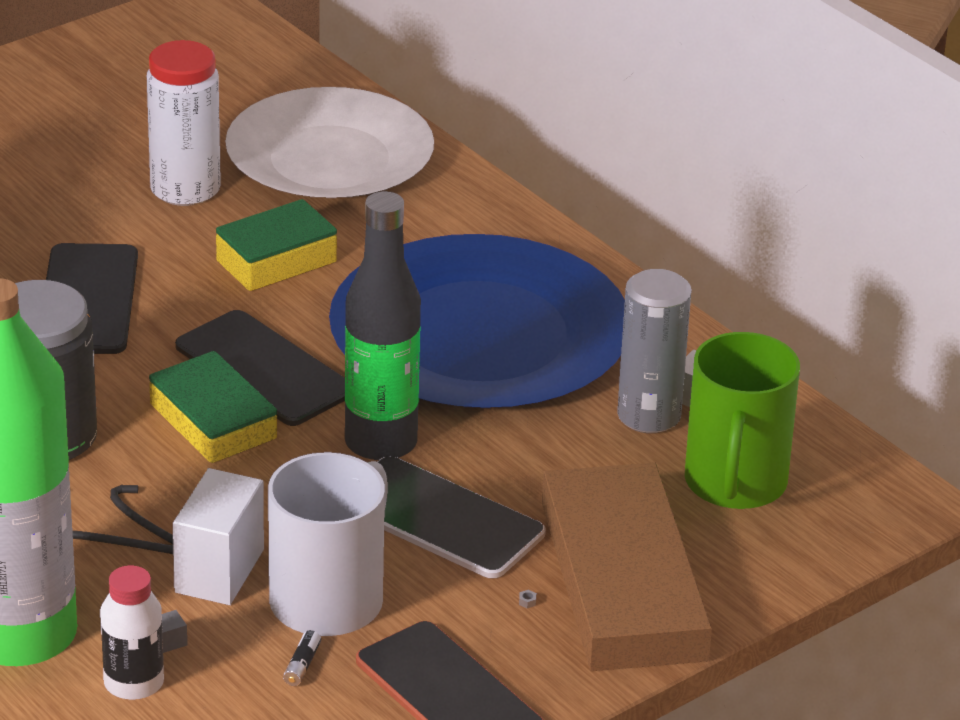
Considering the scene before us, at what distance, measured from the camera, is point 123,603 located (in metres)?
2.40

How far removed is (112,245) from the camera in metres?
2.92

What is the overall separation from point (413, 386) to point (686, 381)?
24.1cm

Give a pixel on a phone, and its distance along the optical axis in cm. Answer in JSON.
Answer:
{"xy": [455, 520], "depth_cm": 262.0}

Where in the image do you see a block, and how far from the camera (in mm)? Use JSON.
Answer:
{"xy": [218, 536], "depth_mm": 2502}

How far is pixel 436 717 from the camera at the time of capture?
2431mm

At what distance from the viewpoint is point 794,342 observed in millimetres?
3023

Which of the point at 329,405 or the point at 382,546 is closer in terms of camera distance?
the point at 382,546

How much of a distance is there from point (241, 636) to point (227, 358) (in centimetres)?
35.0

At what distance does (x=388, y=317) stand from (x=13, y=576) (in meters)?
0.38

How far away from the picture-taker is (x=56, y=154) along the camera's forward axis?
3.06 meters

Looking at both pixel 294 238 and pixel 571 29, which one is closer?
pixel 294 238

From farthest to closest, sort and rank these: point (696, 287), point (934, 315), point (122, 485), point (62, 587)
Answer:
1. point (696, 287)
2. point (934, 315)
3. point (122, 485)
4. point (62, 587)

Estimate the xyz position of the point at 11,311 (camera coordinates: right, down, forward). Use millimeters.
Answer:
(-330, -34, 2328)

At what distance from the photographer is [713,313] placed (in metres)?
3.11

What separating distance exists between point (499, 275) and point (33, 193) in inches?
17.31

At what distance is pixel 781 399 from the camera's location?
260.4 cm

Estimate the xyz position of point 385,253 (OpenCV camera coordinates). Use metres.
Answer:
(-0.074, -0.083, 2.594)

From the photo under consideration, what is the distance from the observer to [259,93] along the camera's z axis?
3155 mm
